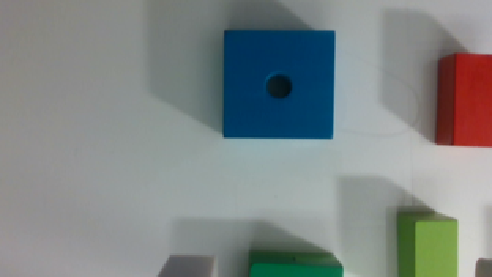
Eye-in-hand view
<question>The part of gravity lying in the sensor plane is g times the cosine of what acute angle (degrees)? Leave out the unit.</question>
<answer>88</answer>
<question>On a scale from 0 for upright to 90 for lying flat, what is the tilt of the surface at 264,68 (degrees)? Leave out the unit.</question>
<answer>89</answer>
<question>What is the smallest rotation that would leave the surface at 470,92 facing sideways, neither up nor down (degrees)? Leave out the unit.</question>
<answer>88</answer>
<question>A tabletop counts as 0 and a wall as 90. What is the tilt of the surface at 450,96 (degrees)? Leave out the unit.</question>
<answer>87</answer>
